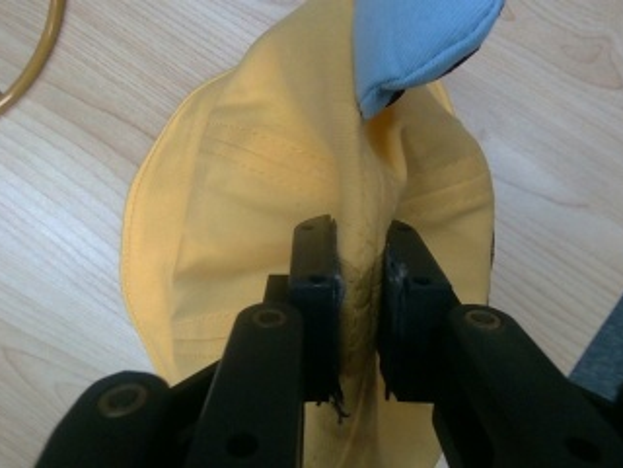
1. Checking: how far is the point at <69, 248> from my camera right now? (in mm) Format: JSON
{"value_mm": 208}
2. Depth order question: does the point at <312, 272> come after the point at <520, 192> going away from the camera? Format: JSON
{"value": false}
3. From this vantage point, how far off is the point at <174, 114>? (in mm) Format: JSON
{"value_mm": 207}
4. Is the point at <109, 332> further back in the scene than the point at <357, 160>? Format: JSON
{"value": true}
5. For the log: distance between the point at <109, 332> and the point at <520, 192>? (in mm) Format: JSON
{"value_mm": 220}
